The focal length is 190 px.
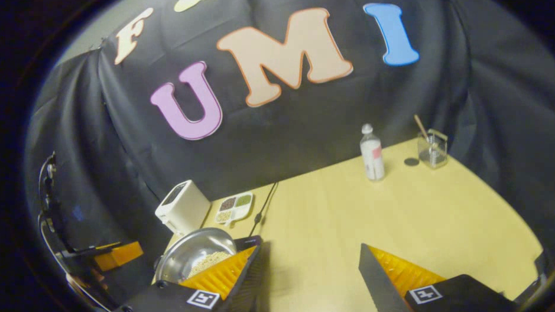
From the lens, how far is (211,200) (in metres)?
0.818

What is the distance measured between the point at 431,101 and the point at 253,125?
0.683m

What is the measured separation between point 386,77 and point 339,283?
0.681 metres

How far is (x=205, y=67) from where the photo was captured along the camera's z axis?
496mm

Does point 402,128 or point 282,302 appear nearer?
point 282,302

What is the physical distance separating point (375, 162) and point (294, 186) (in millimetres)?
312

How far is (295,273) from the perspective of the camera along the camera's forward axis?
360 millimetres

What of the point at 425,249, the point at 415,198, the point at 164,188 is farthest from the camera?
the point at 164,188

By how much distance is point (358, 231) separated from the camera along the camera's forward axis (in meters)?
0.397

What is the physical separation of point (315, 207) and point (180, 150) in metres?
0.547

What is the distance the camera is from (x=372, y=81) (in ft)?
1.695

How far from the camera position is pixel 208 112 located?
1.917 ft

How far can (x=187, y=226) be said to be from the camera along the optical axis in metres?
0.666

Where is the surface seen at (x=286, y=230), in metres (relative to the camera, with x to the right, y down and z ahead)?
(0.020, 0.241, 0.508)

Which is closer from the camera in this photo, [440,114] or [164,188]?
[440,114]

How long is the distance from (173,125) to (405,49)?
2.818 ft

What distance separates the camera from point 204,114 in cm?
58.8

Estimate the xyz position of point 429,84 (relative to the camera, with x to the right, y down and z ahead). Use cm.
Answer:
(54.7, -32.8, 49.1)

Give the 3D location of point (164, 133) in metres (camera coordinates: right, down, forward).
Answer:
(-0.433, -0.106, 0.626)

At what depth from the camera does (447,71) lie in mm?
448

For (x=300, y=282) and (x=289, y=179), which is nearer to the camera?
(x=300, y=282)

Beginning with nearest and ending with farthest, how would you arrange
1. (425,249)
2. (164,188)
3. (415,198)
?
(425,249) < (415,198) < (164,188)

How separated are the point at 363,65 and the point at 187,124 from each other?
2.020 ft
